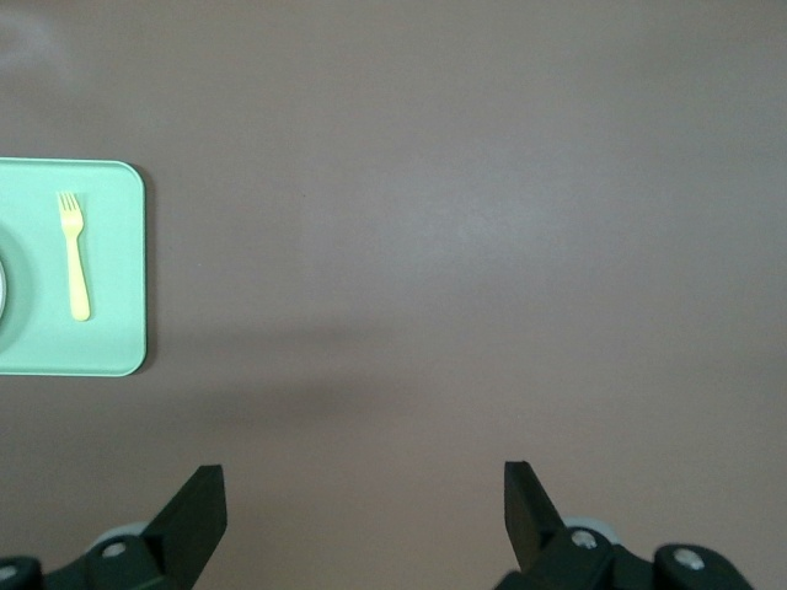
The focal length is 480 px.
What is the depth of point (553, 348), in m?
0.603
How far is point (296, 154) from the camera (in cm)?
58.4
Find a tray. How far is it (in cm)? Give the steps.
Location: (42, 341)
Opposite edges: (73, 160), (73, 375)
Apparent size = 375 − 160 = 215 px
Actual size ≈ 26.9 cm
Distance = focal length × actual size ÷ apparent size = 480 × 26.9 ÷ 215 = 60.1 cm
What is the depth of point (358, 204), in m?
0.589
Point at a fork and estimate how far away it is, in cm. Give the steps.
Location: (71, 221)
Opposite edges: (68, 192), (83, 319)
Apparent size = √((83 − 68)² + (319 − 192)²) = 128 px
Actual size ≈ 15.8 cm
Distance = focal length × actual size ÷ apparent size = 480 × 15.8 ÷ 128 = 59.2 cm
